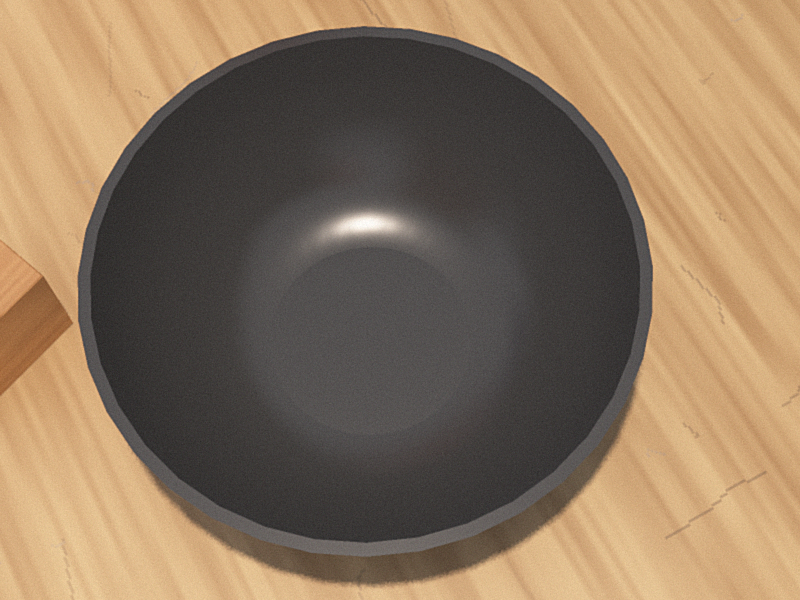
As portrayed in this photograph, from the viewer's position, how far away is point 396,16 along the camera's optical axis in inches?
15.96

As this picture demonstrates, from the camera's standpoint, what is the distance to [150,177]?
342mm

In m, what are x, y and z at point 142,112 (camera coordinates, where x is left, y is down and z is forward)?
(0.074, -0.054, 0.394)

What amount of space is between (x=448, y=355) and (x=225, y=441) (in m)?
0.063

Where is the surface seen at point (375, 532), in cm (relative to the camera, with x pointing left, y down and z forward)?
(0.6, 5.4, 31.8)

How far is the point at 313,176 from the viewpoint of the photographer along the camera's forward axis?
37.0cm

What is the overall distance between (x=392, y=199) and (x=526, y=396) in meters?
0.067

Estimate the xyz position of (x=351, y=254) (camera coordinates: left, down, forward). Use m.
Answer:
(0.013, -0.012, 0.372)

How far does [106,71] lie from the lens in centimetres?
39.9

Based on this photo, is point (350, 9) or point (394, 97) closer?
point (394, 97)

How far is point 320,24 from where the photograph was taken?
40.5 centimetres

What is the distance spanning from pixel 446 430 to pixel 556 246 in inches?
2.17

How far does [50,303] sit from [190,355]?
0.038 m

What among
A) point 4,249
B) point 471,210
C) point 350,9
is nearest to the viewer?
point 4,249

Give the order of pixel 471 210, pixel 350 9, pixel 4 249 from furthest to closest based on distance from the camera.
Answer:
pixel 350 9 → pixel 471 210 → pixel 4 249

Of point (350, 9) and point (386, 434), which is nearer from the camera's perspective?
point (386, 434)

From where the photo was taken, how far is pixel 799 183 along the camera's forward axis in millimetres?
383

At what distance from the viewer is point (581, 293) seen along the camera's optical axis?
346 mm

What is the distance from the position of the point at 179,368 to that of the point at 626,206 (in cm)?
11.8

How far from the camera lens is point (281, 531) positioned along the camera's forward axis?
29.8 centimetres

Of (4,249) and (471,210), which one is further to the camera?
(471,210)

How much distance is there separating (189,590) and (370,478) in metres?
0.053

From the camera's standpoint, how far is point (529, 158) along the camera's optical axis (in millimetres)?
354
